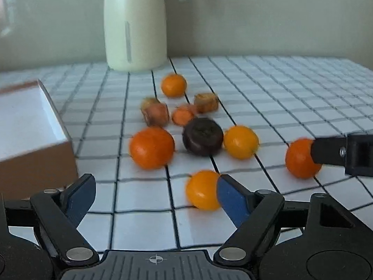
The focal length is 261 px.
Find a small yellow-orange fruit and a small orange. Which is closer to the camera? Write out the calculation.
Small yellow-orange fruit: at (202, 190), depth: about 18.5 cm
Small orange: at (173, 85), depth: about 38.8 cm
Comparison: 18.5 < 38.8
Closer: small yellow-orange fruit
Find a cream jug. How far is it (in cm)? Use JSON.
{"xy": [135, 15], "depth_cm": 47.5}
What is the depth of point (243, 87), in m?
0.436
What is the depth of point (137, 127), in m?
0.321
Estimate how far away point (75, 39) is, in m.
0.621
